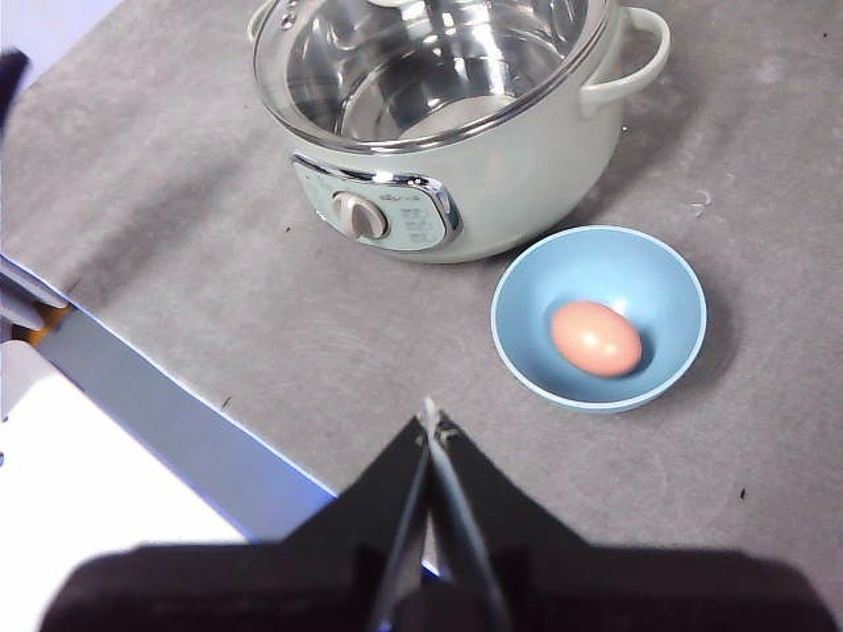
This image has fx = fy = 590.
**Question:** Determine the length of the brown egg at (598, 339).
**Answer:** 5.9 centimetres

